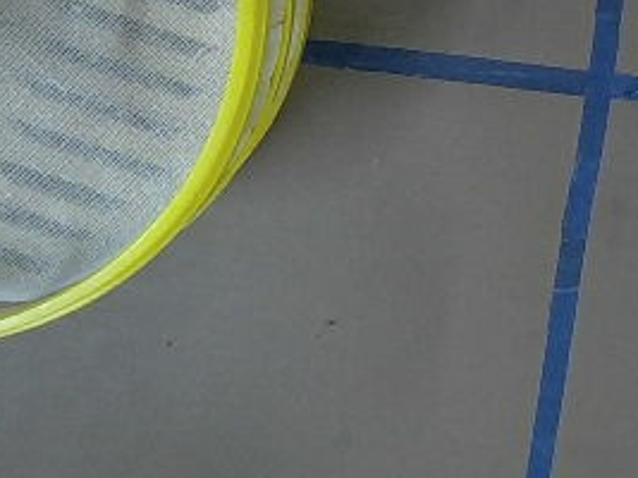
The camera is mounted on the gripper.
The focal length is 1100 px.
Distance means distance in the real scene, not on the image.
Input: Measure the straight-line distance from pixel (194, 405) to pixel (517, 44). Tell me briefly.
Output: approx 0.199 m
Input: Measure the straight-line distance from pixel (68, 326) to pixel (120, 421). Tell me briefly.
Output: approx 0.046 m
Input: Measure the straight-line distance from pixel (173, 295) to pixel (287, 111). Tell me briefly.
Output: approx 0.090 m
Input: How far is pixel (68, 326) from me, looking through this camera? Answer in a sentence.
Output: That's 0.468 m.
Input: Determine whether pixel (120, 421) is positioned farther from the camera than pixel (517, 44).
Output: Yes
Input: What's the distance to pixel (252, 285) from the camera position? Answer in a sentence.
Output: Pixel (252, 285) sits about 0.453 m away.
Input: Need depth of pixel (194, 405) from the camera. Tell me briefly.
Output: Around 0.471 m.
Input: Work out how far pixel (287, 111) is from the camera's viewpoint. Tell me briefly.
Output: Approximately 0.431 m.
